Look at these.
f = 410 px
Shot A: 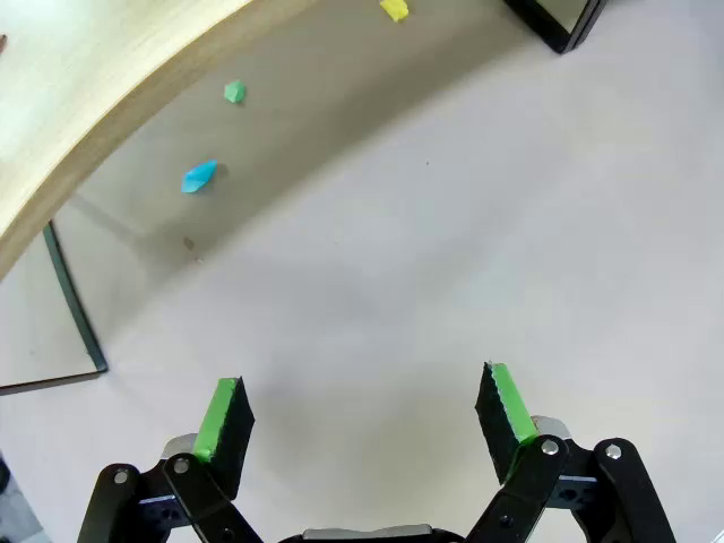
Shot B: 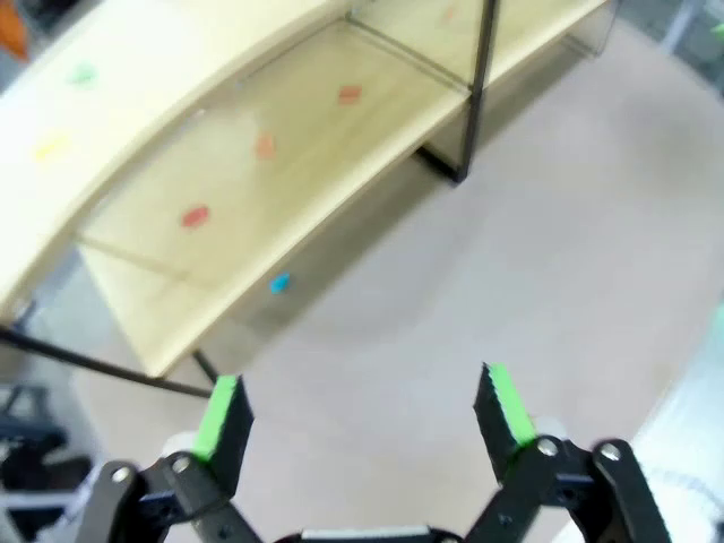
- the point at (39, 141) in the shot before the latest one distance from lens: 9.0 cm.
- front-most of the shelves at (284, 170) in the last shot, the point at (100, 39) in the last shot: The point at (100, 39) in the last shot.
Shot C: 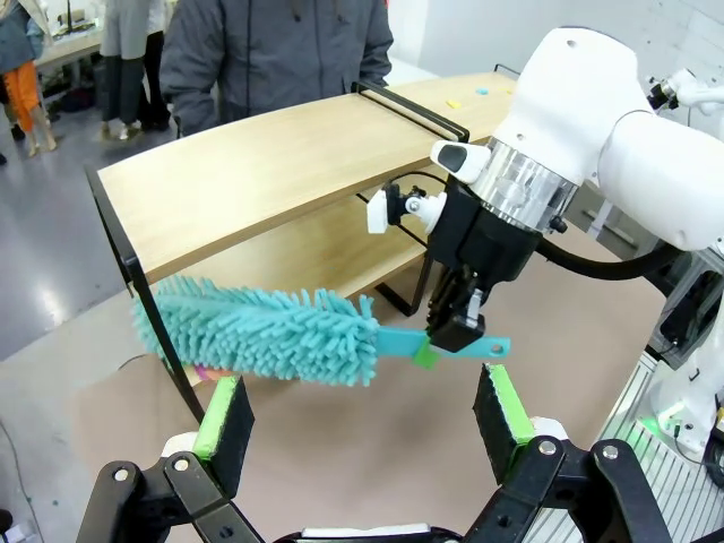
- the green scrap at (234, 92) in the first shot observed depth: 25.5 cm.
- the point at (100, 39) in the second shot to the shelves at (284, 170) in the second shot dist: 20.3 cm.
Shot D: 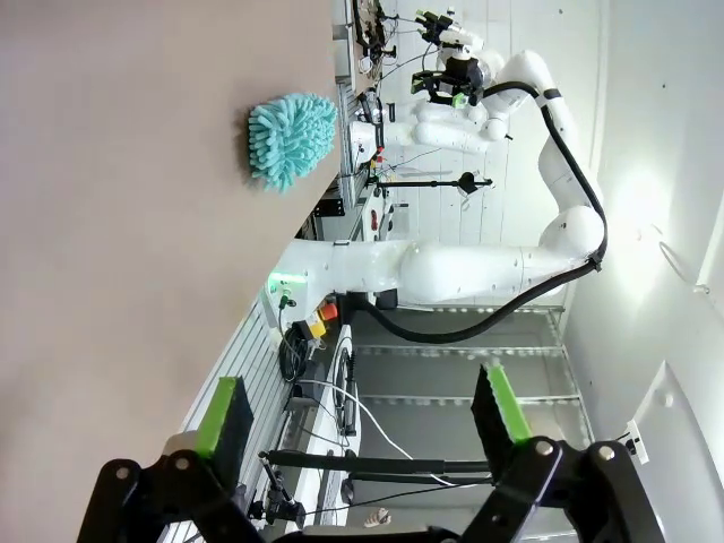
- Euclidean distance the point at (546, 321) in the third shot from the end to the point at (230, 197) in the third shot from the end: 37.7 cm.
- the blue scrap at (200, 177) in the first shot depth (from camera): 25.3 cm.
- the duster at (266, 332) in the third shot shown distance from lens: 40.9 cm.
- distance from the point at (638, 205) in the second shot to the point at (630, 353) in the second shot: 21.4 cm.
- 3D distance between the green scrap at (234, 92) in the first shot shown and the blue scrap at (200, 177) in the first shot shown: 6.4 cm.
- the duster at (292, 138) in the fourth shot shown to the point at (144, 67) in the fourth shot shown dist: 22.9 cm.
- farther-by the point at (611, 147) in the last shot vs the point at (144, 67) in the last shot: 278.3 cm.
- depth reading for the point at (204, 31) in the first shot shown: 8.5 cm.
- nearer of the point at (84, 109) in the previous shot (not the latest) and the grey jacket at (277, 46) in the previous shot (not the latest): The grey jacket at (277, 46) in the previous shot (not the latest).
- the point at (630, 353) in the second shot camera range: 42.8 cm.
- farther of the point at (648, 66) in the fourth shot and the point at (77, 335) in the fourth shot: The point at (648, 66) in the fourth shot.
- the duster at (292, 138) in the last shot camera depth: 46.0 cm.
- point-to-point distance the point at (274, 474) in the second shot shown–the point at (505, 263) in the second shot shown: 37.4 cm.
